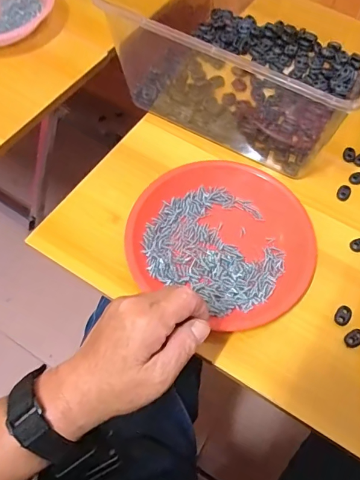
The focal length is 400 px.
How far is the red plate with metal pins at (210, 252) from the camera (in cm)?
43.0
